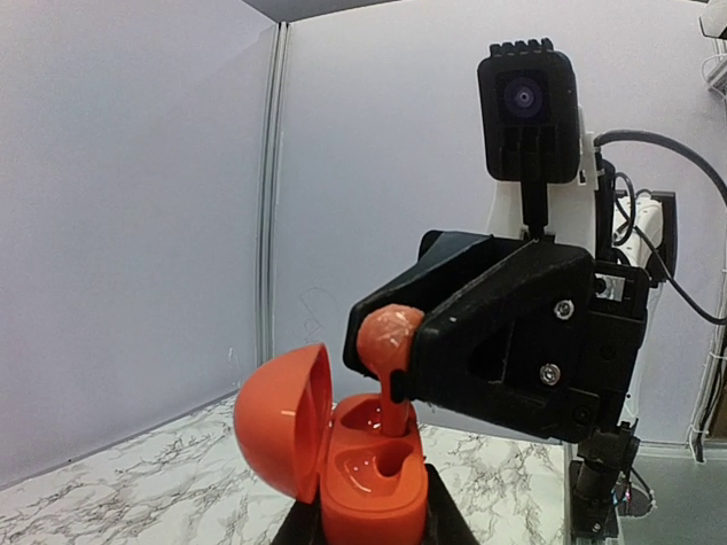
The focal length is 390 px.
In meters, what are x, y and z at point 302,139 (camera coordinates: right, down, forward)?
(-0.149, -0.321, 0.892)

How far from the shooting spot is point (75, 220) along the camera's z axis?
0.508 m

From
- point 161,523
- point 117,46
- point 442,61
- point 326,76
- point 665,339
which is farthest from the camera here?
point 326,76

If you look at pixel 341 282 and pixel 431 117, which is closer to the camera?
pixel 431 117

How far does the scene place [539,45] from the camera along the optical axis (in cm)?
11.4

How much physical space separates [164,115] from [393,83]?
483mm

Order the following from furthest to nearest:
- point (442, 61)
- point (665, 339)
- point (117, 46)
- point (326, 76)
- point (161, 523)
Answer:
point (326, 76) > point (442, 61) > point (665, 339) > point (117, 46) > point (161, 523)

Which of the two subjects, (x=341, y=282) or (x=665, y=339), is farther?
(x=341, y=282)

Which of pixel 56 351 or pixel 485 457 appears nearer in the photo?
pixel 56 351

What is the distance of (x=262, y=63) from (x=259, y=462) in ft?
3.316

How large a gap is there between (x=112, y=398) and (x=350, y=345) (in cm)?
70.4

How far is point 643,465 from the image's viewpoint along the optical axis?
0.504 m

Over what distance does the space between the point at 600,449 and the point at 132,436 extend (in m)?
0.787

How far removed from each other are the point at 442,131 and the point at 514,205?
65.5 cm

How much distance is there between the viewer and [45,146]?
0.441 meters

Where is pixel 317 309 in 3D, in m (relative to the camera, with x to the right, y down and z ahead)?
(-0.109, 0.086, 0.904)

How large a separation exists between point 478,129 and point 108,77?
27.50 inches

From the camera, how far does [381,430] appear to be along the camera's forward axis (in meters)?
0.082

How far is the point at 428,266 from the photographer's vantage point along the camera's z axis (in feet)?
0.357

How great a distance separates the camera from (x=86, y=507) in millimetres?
371

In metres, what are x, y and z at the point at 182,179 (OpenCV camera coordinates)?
(-0.364, -0.188, 0.709)

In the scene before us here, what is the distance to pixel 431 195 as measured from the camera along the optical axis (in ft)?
2.498

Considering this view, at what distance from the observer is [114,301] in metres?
0.587
